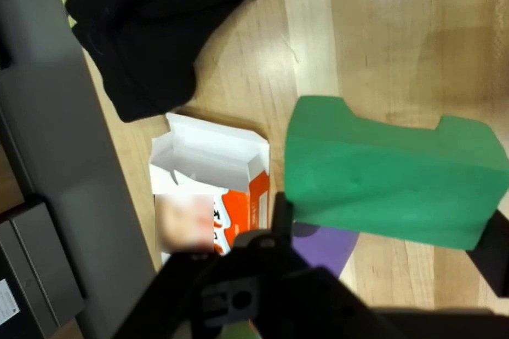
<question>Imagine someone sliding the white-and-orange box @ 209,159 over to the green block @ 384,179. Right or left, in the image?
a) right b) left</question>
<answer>a</answer>
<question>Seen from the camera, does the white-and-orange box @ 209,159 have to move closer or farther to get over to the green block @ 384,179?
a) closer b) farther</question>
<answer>a</answer>
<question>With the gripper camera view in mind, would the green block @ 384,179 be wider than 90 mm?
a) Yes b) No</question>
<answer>b</answer>
